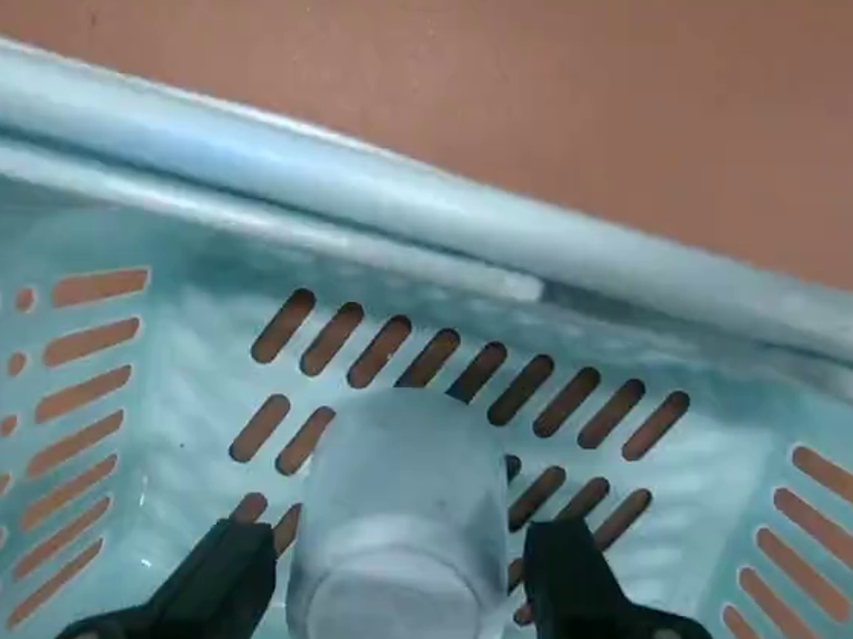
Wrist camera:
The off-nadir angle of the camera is 9°.
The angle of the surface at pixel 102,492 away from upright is 5°.
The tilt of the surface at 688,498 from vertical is 87°.
